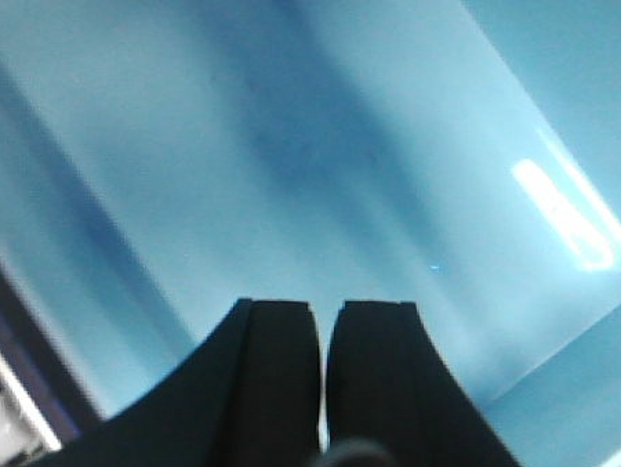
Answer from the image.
The surface at [616, 58] lies at roughly eleven inches from the camera.
The surface at [323, 250] lies at roughly twelve inches from the camera.
The Euclidean distance from the surface at [203, 301] to the surface at [353, 330] measures eight inches.
The direct distance between the surface at [174, 160] and the surface at [131, 332] works out to three inches.
The surface at [353, 330] lies at roughly four inches from the camera.
The distance separating the surface at [323, 250] and the surface at [616, 58] is roughly six inches.
Along the camera's viewing axis, the surface at [203, 301] is twelve inches out.
In this image, the depth of the surface at [305, 335] is roughly four inches.
